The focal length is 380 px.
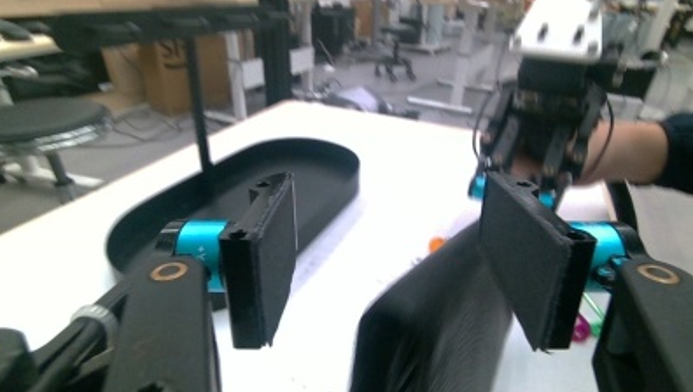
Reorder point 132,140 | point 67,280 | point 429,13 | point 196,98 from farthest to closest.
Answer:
point 429,13
point 132,140
point 196,98
point 67,280

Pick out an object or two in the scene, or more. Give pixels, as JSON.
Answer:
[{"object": "pouch", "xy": [431, 338]}]

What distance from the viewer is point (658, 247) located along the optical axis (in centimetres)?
150.8

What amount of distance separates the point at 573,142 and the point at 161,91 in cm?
259.8

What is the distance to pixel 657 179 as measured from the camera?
13.94 inches

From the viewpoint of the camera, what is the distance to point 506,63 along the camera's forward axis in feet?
10.23

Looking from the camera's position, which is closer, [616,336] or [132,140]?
[616,336]

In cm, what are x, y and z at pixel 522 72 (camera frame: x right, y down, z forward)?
(12.6, -8.9, 26.9)

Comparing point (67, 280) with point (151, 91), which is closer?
point (67, 280)

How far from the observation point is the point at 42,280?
313 mm

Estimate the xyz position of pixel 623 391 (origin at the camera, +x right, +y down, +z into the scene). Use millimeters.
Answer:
(48, 34, 64)

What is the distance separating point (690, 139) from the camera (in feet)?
1.09

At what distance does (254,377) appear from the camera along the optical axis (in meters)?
0.24

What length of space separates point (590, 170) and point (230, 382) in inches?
13.12

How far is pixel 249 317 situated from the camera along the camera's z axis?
3.16 inches

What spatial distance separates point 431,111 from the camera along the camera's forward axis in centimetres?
277.5

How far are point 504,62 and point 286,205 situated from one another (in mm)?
3478

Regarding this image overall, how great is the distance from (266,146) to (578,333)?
390 mm
